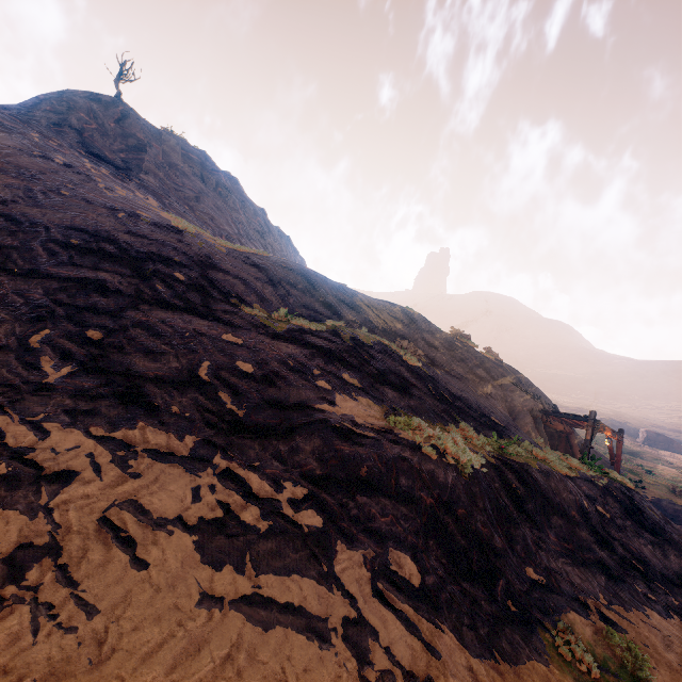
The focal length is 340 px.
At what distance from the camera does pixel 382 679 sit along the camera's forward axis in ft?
9.72

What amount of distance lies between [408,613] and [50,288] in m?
9.44

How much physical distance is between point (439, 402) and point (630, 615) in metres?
5.63

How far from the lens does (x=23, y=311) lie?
22.7 feet

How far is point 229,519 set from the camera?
12.9 ft

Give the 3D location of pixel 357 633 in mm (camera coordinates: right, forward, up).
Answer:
(159, 3275, -2810)

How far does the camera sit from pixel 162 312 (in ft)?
26.7

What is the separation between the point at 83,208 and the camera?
39.8 ft

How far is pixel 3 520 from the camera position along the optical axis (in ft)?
10.3

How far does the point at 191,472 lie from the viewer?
4422mm

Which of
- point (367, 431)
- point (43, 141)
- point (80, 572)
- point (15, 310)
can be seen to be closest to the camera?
point (80, 572)

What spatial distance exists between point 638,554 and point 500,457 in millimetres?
3710

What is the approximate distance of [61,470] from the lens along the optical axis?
12.8ft

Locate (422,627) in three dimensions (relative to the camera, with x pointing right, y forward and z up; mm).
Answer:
(877, 3668, -3078)

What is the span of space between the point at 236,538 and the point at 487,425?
31.2ft

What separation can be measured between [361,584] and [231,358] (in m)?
4.96

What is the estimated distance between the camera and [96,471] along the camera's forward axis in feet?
13.1

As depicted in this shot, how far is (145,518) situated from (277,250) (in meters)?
38.4

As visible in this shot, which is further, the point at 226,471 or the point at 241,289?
the point at 241,289

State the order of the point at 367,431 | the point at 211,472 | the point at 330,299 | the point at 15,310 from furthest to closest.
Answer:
the point at 330,299 → the point at 15,310 → the point at 367,431 → the point at 211,472

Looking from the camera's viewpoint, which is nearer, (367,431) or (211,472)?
(211,472)

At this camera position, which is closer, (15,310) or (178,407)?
(178,407)

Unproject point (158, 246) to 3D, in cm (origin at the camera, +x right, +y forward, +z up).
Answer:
(-609, 1136, 314)
